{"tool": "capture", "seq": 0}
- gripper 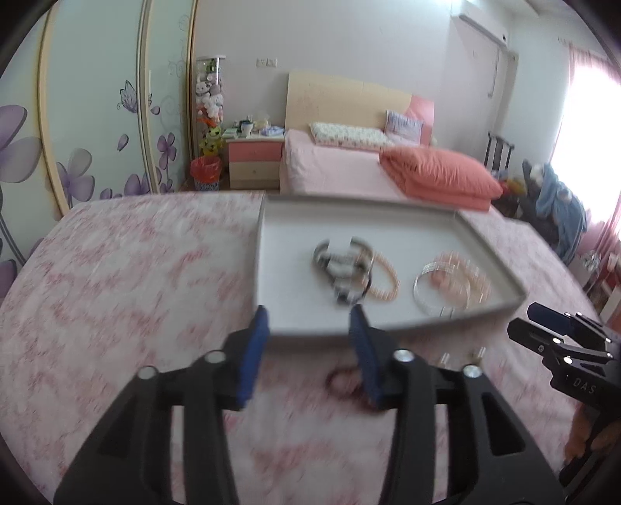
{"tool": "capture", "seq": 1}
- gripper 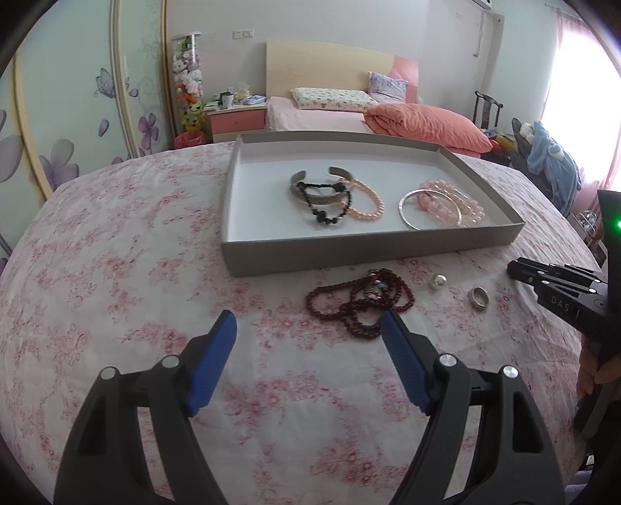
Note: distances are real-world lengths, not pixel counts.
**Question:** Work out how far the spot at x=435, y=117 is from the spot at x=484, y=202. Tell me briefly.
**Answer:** About 111.0cm apart.

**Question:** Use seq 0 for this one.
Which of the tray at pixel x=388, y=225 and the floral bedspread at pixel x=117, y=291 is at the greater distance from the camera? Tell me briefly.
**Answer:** The tray lies farther out.

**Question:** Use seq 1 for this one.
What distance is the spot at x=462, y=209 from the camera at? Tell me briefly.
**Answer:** Close to 23.9cm.

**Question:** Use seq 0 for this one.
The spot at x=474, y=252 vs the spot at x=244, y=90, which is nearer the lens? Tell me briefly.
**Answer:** I'd say the spot at x=474, y=252.

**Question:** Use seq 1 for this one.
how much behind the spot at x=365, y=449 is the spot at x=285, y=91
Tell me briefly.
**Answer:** The gap is 159.4cm.

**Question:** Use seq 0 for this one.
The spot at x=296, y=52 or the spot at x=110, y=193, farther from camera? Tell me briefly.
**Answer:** The spot at x=296, y=52, by depth.

